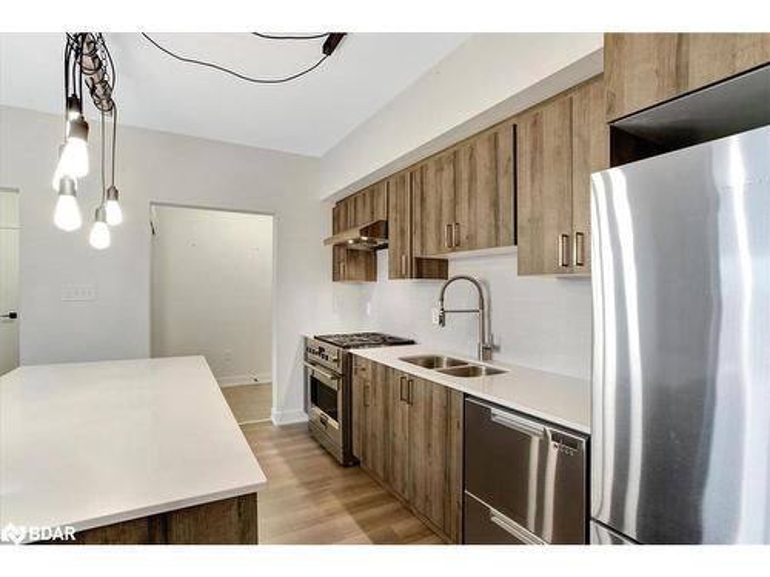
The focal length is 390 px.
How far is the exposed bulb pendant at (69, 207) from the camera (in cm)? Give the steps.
Endpoints: (67, 176), (67, 232)
Real size ≈ 19.9 cm
Size in pixels = 232 - 176 = 56 px
Depth = focal length × real size / size in pixels = 390 × 19.9 / 56 = 138.6 cm
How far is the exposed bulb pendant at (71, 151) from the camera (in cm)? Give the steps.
Endpoints: (82, 115), (68, 175)
Real size ≈ 19.8 cm
Size in pixels = √((82 - 68)² + (175 - 115)²) = 62 px
Depth = focal length × real size / size in pixels = 390 × 19.8 / 62 = 124.5 cm
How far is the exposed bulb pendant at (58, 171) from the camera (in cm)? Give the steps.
Endpoints: (64, 144), (54, 191)
Real size ≈ 16.2 cm
Size in pixels = √((64 - 54)² + (191 - 144)²) = 48 px
Depth = focal length × real size / size in pixels = 390 × 16.2 / 48 = 131.6 cm
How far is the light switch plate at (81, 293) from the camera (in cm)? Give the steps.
Endpoints: (61, 293), (96, 292)
Real size ≈ 27.0 cm
Size in pixels = √((96 - 61)² + (293 - 292)²) = 35 px
Depth = focal length × real size / size in pixels = 390 × 27.0 / 35 = 300.9 cm
